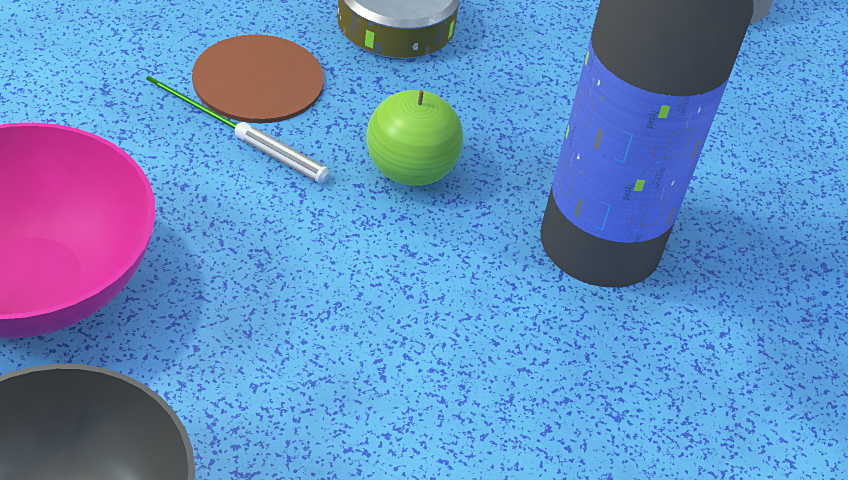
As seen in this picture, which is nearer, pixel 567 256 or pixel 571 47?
pixel 567 256

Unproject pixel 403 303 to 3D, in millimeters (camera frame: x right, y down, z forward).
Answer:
(-12, 37, 705)

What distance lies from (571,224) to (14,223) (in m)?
0.32

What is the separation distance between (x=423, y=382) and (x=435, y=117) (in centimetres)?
16.6

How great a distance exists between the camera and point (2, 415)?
590 mm

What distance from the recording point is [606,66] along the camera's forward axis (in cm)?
63.0

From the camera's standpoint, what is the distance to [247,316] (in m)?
0.69

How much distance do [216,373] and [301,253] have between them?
0.10m

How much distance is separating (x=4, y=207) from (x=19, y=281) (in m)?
0.05

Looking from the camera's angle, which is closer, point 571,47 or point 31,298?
point 31,298

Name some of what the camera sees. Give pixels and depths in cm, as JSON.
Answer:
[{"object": "coaster", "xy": [257, 78], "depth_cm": 81.9}]

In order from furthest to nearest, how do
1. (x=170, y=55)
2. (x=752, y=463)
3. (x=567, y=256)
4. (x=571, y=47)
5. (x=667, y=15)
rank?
1. (x=571, y=47)
2. (x=170, y=55)
3. (x=567, y=256)
4. (x=752, y=463)
5. (x=667, y=15)

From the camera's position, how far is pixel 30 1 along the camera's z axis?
0.85m

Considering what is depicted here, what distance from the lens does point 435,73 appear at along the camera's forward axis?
0.85 meters

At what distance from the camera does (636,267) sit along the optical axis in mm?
722

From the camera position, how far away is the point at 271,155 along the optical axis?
2.521 ft

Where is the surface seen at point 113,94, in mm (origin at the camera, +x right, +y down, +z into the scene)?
(-203, -95, 798)

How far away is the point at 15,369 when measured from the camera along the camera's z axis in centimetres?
64.5
